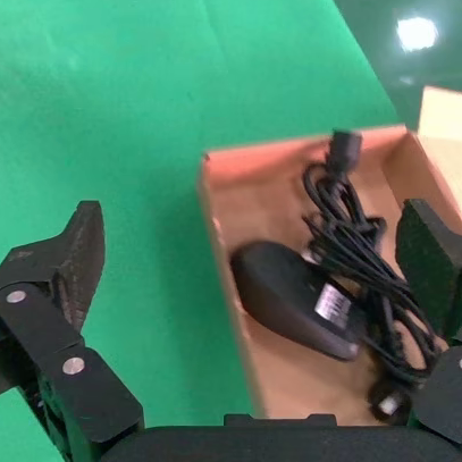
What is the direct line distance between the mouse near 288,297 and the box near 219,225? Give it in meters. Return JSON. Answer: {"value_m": 0.081}
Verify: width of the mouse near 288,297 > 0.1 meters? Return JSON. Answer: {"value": false}
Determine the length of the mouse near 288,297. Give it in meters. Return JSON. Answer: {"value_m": 0.101}
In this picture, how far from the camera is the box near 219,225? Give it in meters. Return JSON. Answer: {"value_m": 0.371}
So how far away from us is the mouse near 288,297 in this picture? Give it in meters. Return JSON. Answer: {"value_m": 0.320}
